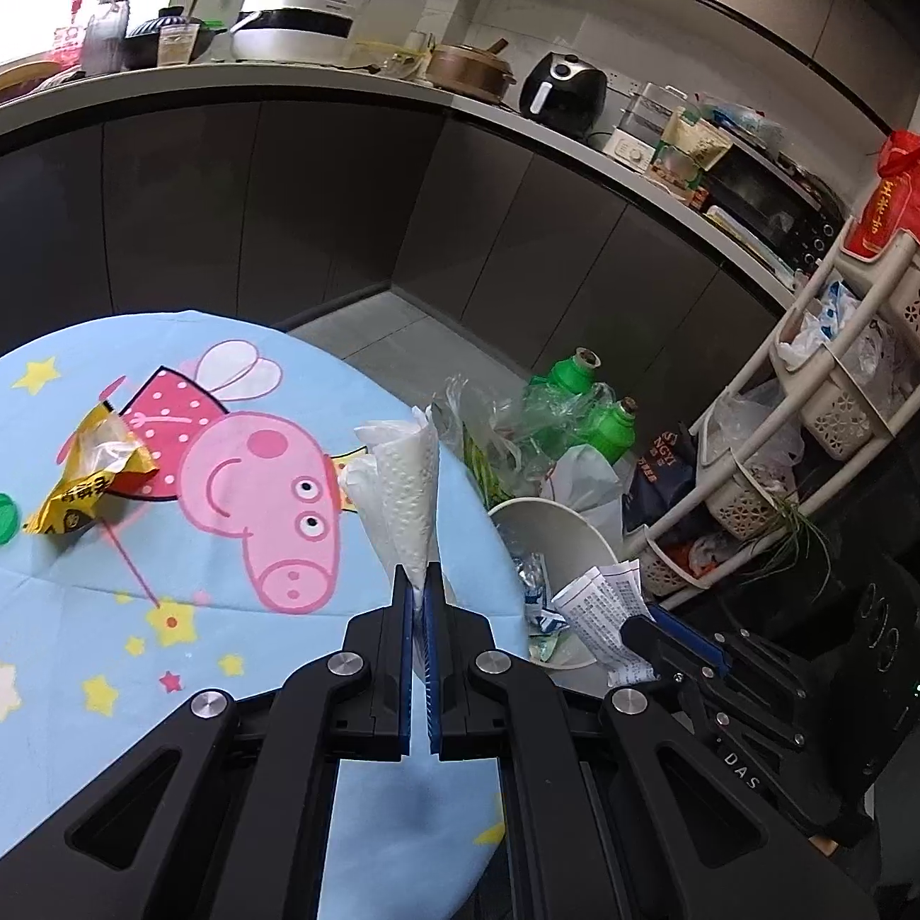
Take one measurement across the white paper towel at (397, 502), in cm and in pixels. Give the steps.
Physical size: about 2.3 cm
Endpoints: (353, 502), (436, 502)
Apparent size = 436 - 353 = 83 px
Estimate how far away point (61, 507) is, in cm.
20.0
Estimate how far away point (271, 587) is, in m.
0.245
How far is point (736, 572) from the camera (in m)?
0.776
